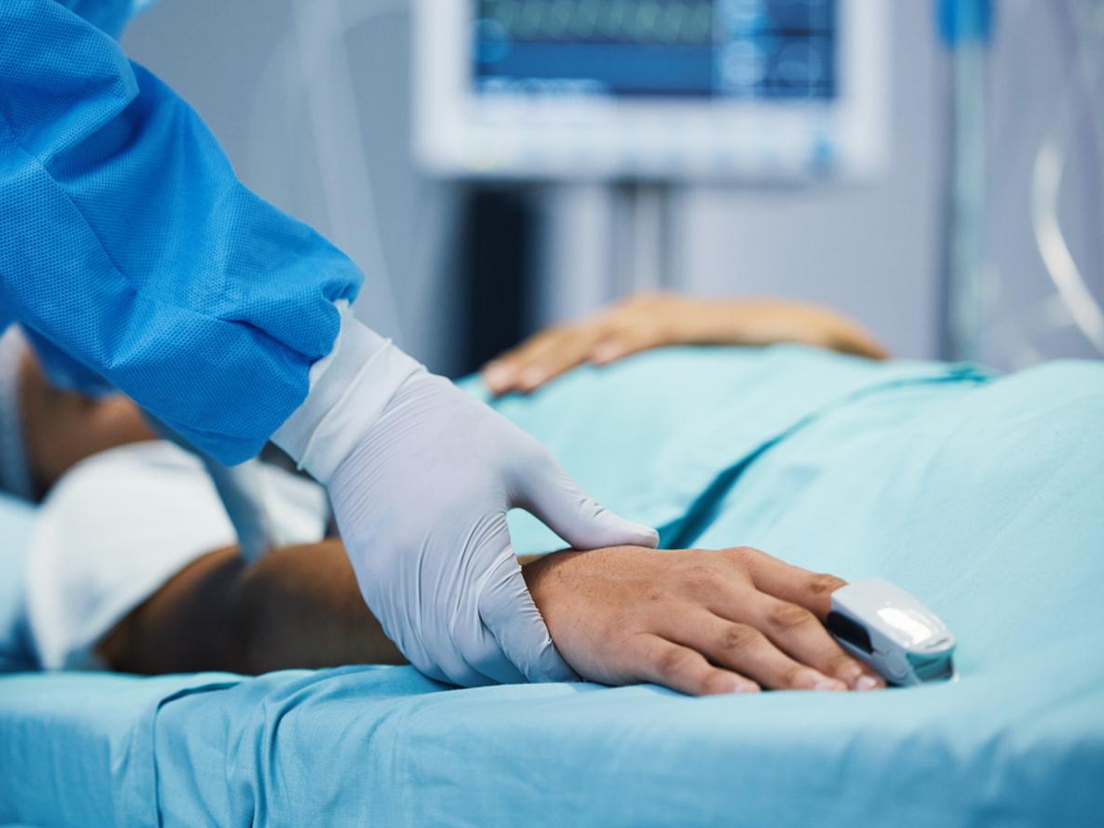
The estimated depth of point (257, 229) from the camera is 0.84 meters.
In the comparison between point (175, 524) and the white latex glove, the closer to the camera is the white latex glove.
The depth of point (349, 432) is 0.86 meters.
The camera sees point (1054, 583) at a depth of 0.75 meters.
